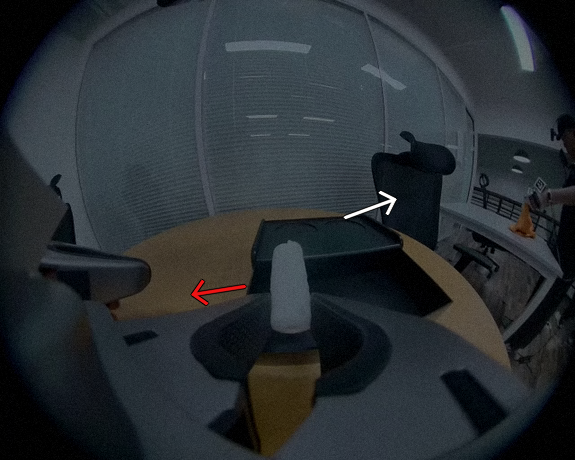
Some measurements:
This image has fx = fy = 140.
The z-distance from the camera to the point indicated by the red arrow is 193 mm.
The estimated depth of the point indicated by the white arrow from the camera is 477 mm.
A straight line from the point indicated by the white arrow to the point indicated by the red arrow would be 708 mm long.
